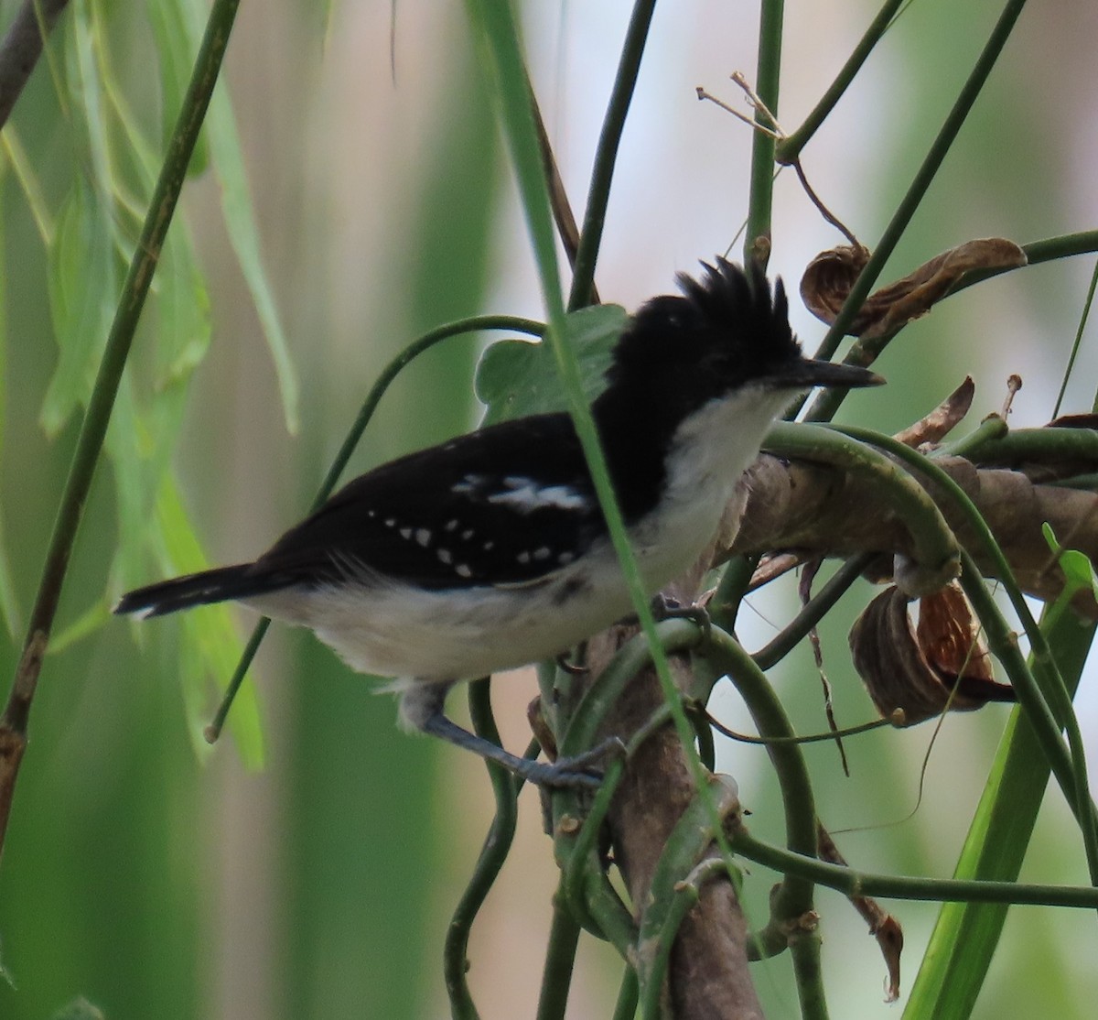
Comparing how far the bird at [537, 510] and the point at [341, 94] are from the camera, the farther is the point at [341, 94].
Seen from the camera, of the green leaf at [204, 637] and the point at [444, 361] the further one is the point at [444, 361].
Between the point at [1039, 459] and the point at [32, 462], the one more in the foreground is the point at [1039, 459].
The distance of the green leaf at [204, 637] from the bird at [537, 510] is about fifty-nine millimetres.
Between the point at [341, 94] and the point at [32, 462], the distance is one hundred nine millimetres.
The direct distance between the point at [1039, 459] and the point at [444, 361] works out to one hundred twenty-two millimetres.
